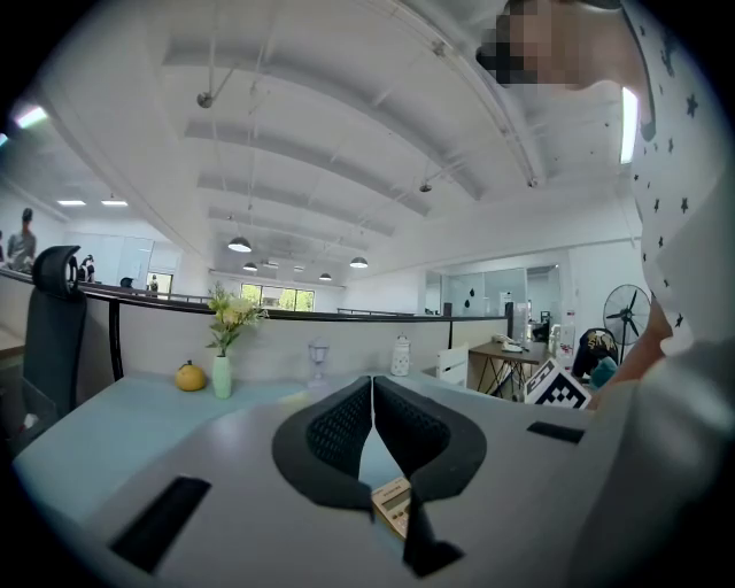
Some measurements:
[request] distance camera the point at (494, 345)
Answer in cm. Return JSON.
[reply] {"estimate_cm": 152.1}
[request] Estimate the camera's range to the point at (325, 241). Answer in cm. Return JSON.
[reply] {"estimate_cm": 565.3}
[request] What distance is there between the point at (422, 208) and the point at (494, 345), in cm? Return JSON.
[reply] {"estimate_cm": 395.4}
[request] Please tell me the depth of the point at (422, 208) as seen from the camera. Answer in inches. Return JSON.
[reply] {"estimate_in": 170.0}
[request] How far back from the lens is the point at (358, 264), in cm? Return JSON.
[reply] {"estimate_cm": 479.6}
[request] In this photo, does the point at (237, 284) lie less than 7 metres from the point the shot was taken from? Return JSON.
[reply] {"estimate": true}
